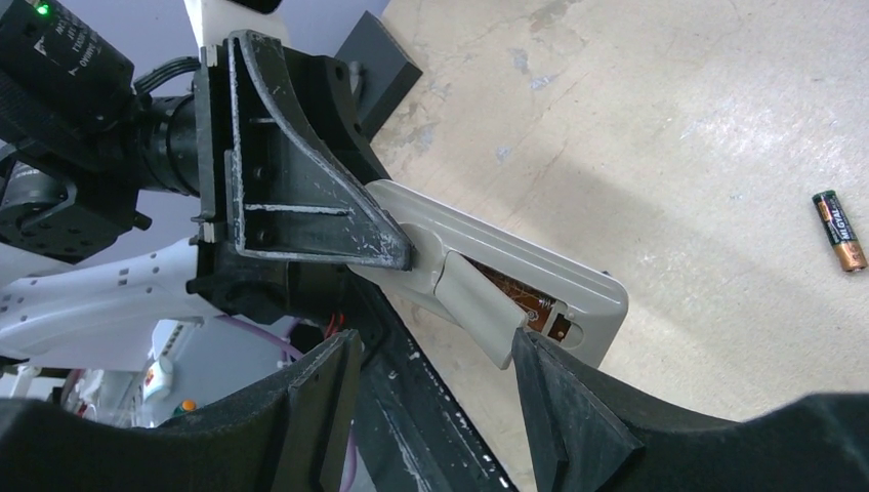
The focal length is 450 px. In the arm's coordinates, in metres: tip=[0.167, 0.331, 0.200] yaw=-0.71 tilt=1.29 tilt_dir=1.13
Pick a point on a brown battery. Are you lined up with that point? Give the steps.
Brown battery: at (837, 226)
Going straight down, the gripper lands at: (637, 374)
Offset right in the picture: about 0.113 m
Offset up in the picture: about 0.064 m
Picture right, in the arm's axes = (cos(yaw), sin(yaw)) = (cos(-0.71), sin(-0.71)) = (0.758, -0.652)
Picture up, in the arm's axes = (-sin(yaw), cos(yaw)) = (0.652, 0.758)
Move = offset right * picture right + offset up * picture up = 0.113 * (0.758, -0.652) + 0.064 * (0.652, 0.758) = (0.127, -0.025) m
Goal = tip + move = (0.167, 0.331) + (0.127, -0.025) = (0.294, 0.306) m
Distance to move = sqrt(0.127^2 + (-0.025)^2) = 0.129 m
Lined up (within 0.02 m)? 0.129 >= 0.02, so no
